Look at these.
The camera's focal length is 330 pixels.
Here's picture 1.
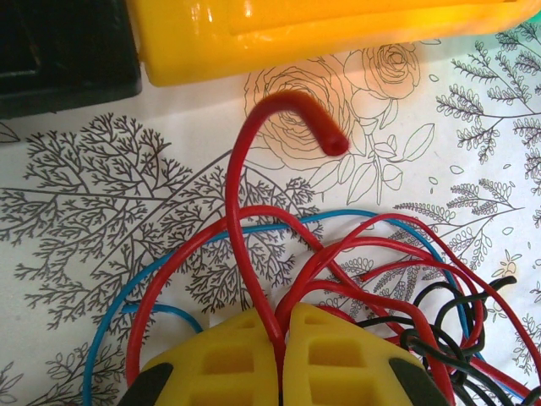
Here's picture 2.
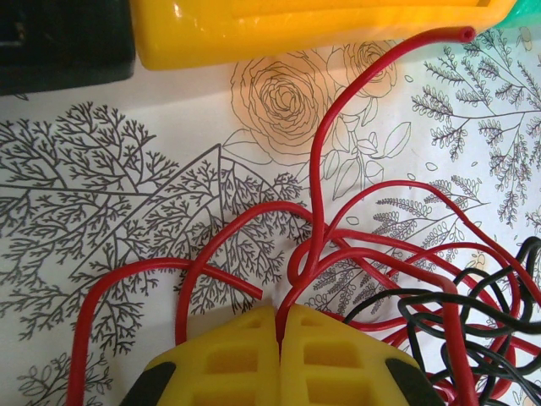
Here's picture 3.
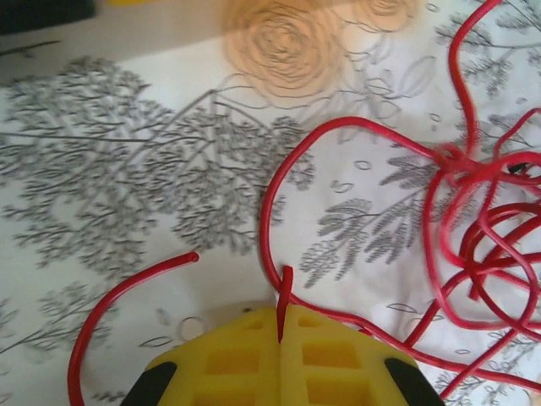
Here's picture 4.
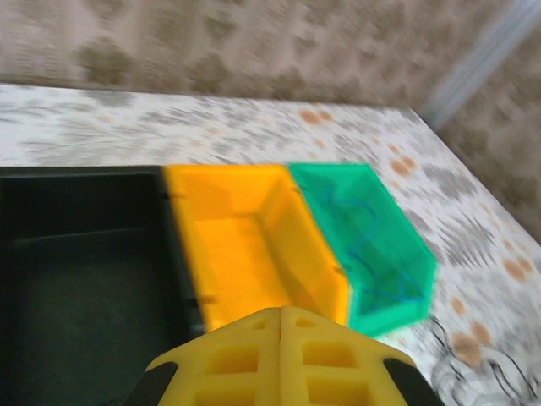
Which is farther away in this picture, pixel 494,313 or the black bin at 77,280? Pixel 494,313, it's more distant.
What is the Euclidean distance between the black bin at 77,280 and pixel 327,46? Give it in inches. Best guess: 19.2 inches.
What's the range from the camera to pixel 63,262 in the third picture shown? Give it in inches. Pixel 63,262 in the third picture shown sits about 3.3 inches away.
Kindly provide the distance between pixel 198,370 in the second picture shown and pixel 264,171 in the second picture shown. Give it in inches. It's about 2.3 inches.
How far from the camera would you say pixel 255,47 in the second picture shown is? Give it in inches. Its depth is about 2.6 inches.
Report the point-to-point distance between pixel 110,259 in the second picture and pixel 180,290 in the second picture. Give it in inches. That's roughly 0.7 inches.
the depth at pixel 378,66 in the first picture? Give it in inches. About 4.7 inches from the camera.
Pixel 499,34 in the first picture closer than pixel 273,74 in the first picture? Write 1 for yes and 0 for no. 0
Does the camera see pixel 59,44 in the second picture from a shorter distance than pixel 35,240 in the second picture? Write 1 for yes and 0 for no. 1
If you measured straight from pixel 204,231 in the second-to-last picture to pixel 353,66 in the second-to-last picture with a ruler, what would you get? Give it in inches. I'd say 2.8 inches.
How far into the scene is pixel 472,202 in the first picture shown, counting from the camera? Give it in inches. Maybe 5.2 inches.
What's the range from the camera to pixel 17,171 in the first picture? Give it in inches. Around 3.1 inches.
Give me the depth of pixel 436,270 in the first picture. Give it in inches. It's 4.8 inches away.
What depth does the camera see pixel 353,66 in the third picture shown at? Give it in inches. 4.3 inches, roughly.
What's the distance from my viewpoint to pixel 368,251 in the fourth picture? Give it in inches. It's roughly 15.5 inches from the lens.
